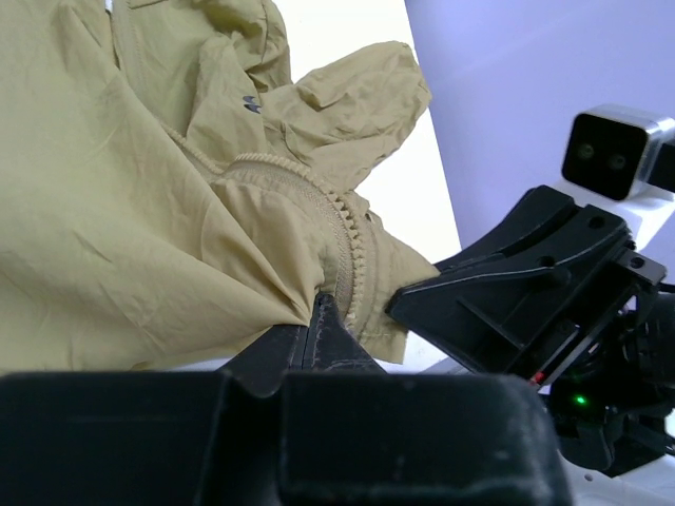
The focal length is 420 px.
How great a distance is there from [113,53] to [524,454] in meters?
0.386

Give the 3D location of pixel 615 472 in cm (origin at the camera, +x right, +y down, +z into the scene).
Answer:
(20.7, 15.6, 29.6)

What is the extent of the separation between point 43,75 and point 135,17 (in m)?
0.116

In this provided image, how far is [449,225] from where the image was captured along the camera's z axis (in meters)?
0.687

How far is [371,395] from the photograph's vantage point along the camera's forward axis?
0.109 feet

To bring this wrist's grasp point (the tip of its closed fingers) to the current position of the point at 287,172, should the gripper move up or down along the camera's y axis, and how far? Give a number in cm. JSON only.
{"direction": "up", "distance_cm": 4.8}

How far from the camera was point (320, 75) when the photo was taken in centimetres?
49.6

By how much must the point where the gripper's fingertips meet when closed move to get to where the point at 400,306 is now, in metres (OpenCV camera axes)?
(0.034, 0.003, 0.021)

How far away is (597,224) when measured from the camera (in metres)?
0.200

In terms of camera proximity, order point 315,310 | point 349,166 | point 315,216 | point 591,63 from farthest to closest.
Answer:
1. point 591,63
2. point 349,166
3. point 315,216
4. point 315,310

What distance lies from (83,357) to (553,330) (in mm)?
226

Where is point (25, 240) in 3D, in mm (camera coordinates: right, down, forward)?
(-134, -7, 181)

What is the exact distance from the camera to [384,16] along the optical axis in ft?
2.144

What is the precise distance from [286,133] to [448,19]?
1.595 ft

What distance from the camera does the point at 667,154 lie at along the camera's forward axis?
0.678ft

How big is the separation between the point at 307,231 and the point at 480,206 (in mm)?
646

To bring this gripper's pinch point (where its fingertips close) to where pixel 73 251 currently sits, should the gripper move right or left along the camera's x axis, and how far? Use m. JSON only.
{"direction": "left", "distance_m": 0.106}

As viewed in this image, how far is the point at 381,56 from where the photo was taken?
602 millimetres

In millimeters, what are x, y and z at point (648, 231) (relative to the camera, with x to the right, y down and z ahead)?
(166, -13, 214)

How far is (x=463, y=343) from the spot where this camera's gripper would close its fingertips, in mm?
88

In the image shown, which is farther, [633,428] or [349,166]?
[349,166]

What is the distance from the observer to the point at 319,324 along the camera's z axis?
0.363 feet

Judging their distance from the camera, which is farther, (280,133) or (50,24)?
(280,133)

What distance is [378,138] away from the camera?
1.816 ft

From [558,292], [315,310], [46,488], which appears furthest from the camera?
[558,292]

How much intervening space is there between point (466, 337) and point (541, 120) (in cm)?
56.9

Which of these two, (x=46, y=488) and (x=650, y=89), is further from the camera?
(x=650, y=89)
